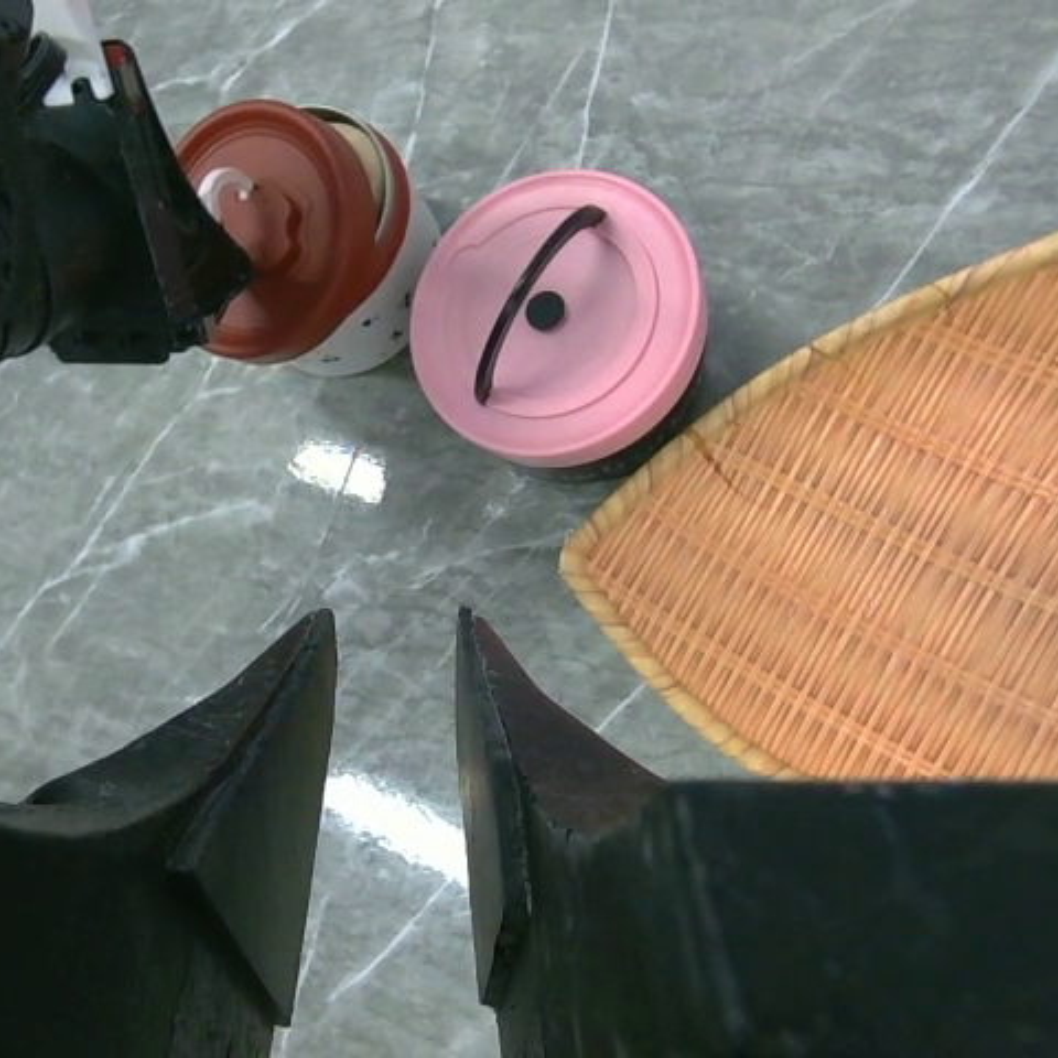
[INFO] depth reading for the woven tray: 36.0 centimeters
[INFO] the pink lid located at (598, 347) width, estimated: 12.2 centimeters
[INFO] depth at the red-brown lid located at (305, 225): 38.0 centimeters
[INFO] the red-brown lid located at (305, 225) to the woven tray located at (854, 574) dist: 27.8 centimeters
